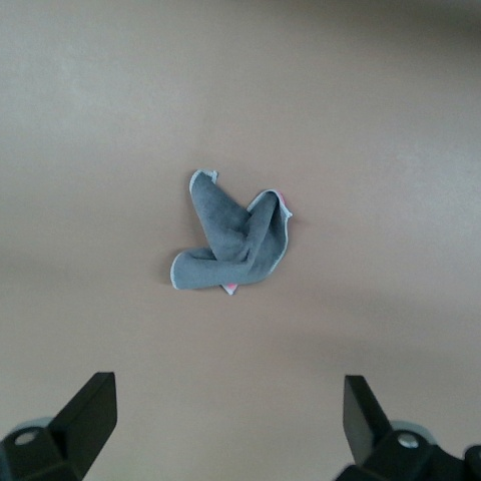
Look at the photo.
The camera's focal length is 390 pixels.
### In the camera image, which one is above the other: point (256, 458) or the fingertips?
the fingertips

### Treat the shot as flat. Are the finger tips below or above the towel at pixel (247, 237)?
below

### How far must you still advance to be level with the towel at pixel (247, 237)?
around 13.6 inches

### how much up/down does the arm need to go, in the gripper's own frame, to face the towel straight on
up 1.0 inches

